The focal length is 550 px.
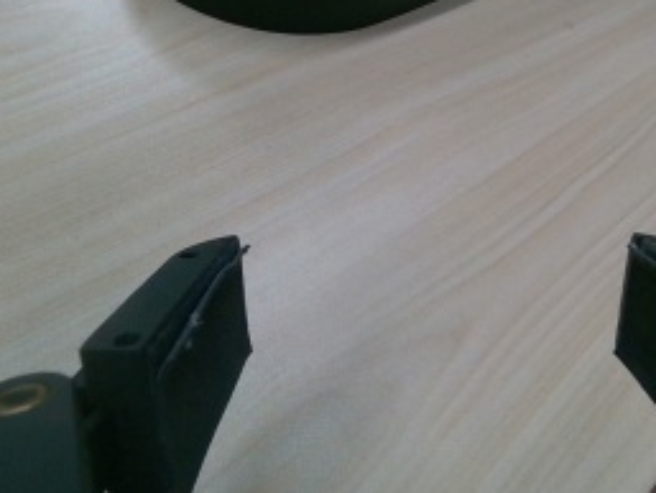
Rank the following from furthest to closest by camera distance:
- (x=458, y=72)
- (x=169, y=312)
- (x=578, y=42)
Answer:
(x=578, y=42)
(x=458, y=72)
(x=169, y=312)

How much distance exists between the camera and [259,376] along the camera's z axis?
154 mm

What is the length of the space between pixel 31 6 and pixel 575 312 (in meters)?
0.223

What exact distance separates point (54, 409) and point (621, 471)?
153 mm

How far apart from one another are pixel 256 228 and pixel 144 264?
0.035 metres

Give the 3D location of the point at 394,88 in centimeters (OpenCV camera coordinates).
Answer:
(2.7, -6.3, 21.9)

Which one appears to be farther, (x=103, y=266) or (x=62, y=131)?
(x=62, y=131)

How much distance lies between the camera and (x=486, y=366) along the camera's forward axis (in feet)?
0.540

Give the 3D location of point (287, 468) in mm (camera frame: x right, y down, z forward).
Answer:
(-10, 57, 143)

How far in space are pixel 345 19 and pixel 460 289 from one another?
12.3 centimetres

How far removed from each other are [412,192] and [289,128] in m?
0.050

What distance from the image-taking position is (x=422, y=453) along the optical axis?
14.9 centimetres

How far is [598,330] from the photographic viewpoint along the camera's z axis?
177mm

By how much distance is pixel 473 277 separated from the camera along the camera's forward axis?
180mm

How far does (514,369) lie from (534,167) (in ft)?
0.278

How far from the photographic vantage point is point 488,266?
183 millimetres

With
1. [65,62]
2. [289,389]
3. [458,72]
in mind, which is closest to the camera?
[289,389]

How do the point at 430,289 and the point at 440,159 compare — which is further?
the point at 440,159

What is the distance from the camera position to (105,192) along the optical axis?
17.6cm

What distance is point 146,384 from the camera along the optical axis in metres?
0.068

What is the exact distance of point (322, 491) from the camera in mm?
142

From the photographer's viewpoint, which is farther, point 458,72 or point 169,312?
point 458,72

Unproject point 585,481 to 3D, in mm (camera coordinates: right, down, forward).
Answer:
(73, 67, 151)
